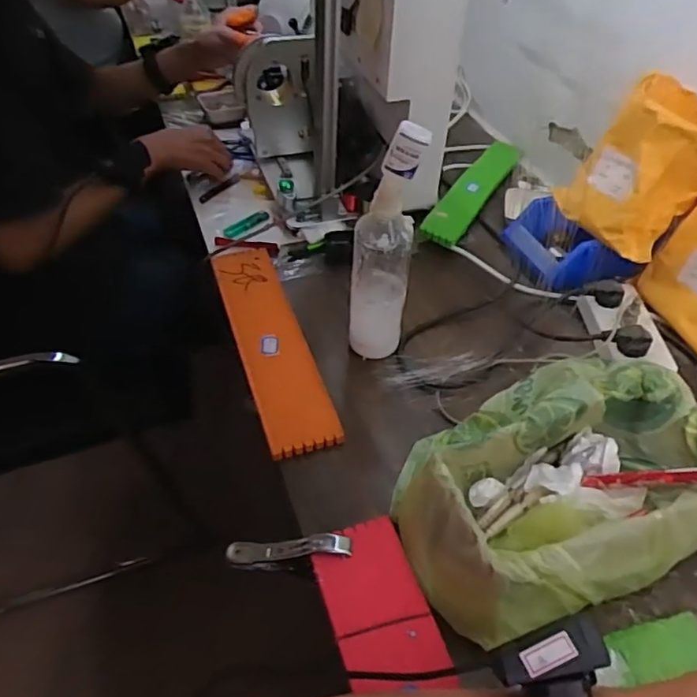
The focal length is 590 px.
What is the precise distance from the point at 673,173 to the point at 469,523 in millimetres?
526

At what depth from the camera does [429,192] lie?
2.997ft

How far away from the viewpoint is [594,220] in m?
0.776

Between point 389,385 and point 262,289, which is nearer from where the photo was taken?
point 389,385

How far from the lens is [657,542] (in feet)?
1.579

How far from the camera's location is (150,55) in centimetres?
102.8

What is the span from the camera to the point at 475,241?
0.892 metres

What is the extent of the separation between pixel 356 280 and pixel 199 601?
37.06 inches

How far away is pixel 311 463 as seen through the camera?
24.56 inches

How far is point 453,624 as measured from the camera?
0.494 metres

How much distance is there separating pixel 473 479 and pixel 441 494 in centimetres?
6.7

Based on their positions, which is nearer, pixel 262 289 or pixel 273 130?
pixel 262 289

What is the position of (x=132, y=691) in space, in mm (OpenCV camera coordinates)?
(-465, 738, 1253)

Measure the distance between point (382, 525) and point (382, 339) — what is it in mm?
244

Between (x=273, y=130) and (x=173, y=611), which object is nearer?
(x=273, y=130)

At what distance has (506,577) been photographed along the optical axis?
43.9cm

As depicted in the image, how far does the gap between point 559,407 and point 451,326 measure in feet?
0.786

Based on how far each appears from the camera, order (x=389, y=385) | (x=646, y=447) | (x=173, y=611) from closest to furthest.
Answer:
(x=646, y=447) < (x=389, y=385) < (x=173, y=611)

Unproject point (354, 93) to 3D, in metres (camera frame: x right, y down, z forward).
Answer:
(0.009, -0.393, 0.923)

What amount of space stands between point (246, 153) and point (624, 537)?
0.858 metres

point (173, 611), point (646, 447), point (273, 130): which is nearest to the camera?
point (646, 447)

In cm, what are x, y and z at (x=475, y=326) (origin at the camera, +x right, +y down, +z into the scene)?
(16.2, -2.8, 75.4)

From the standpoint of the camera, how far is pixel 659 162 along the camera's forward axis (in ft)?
2.359
